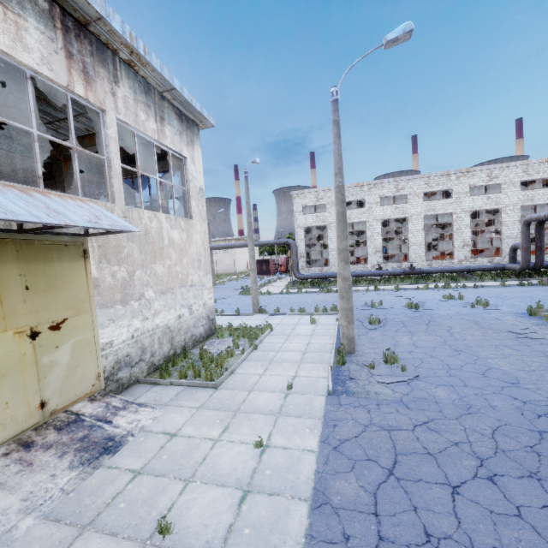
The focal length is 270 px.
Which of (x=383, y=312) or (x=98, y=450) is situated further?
(x=383, y=312)

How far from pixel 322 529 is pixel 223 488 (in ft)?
5.24

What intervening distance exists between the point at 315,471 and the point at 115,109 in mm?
10365

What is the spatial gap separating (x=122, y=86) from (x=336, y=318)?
13074 millimetres

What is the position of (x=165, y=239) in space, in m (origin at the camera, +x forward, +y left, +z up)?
(10.04, 3.97, 1.27)

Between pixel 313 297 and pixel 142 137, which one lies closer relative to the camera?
pixel 142 137

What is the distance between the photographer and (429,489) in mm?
4023

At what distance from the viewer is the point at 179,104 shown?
36.3 ft

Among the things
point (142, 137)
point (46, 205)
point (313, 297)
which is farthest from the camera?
point (313, 297)

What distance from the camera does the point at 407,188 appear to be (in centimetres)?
3081

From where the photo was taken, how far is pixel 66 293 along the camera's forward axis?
6402mm

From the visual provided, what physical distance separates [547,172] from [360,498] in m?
37.6

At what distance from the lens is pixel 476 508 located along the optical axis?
145 inches

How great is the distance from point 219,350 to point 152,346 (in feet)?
8.55

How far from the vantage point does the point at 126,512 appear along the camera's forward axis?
4.00 meters

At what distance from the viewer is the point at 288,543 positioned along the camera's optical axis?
3.41 meters

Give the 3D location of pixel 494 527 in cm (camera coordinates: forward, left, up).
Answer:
(342, -275, -317)

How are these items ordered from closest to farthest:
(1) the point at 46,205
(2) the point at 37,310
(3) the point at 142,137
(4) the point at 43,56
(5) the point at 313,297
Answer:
(1) the point at 46,205
(2) the point at 37,310
(4) the point at 43,56
(3) the point at 142,137
(5) the point at 313,297

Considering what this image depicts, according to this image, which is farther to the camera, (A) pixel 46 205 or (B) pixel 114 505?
(A) pixel 46 205

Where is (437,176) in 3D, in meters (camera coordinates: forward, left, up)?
(29.97, -17.84, 10.63)

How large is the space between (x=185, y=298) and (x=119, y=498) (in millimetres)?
7341

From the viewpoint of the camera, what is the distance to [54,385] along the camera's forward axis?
19.8 feet

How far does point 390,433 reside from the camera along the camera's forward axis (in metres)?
5.29
